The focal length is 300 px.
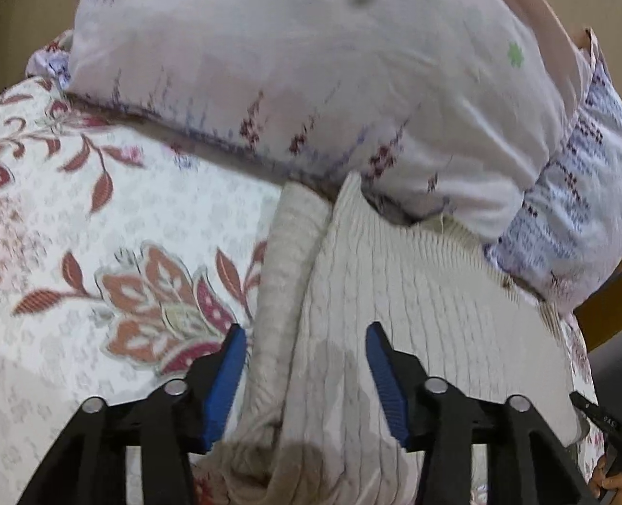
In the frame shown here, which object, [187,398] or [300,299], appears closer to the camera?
[187,398]

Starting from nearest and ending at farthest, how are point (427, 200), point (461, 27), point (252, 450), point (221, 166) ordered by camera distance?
point (252, 450) < point (461, 27) < point (221, 166) < point (427, 200)

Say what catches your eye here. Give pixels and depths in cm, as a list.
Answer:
- pillows [309,65]: 16.5 cm
- floral quilt [69,243]: 12.4 cm
- beige ribbed sweater [429,291]: 21.9 cm
- folded sleeve [283,252]: 17.6 cm

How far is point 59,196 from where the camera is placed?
0.439ft

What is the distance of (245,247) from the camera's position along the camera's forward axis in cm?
18.7

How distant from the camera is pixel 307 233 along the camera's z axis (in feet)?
0.618

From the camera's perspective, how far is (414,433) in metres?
0.064

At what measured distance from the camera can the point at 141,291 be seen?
5.28 inches

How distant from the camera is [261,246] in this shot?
0.637ft

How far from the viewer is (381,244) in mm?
222

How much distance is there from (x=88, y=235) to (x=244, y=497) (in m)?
0.155

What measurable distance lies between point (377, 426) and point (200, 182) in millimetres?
194

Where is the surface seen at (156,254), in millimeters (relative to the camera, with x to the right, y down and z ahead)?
(-87, 1, 151)

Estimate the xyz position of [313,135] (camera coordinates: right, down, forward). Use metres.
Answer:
(0.002, -0.087, 0.207)

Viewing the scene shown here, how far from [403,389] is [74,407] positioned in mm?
131

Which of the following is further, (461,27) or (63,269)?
(461,27)

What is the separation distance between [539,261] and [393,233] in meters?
0.313

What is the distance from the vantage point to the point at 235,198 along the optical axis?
8.27 inches
